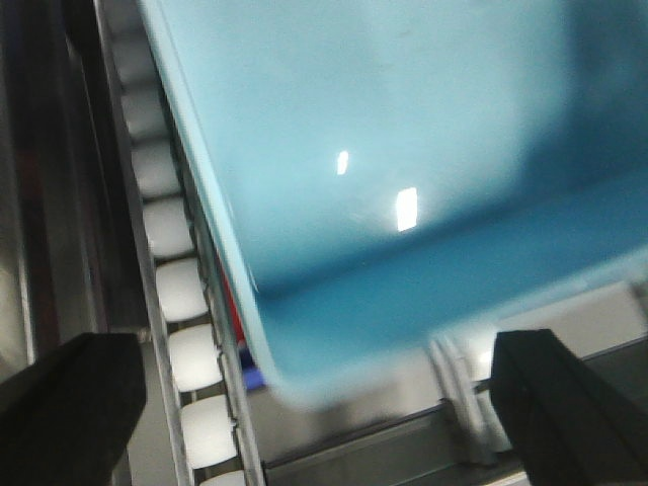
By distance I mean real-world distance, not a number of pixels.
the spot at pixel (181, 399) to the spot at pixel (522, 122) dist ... 243 mm
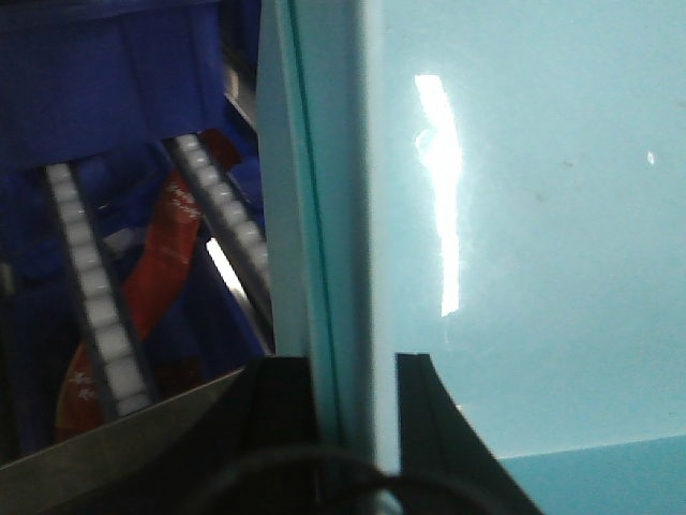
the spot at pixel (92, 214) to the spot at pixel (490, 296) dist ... 528 mm
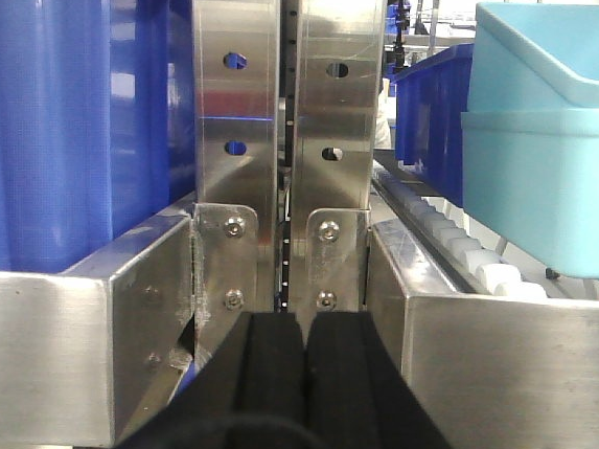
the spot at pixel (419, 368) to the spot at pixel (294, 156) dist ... 135 mm
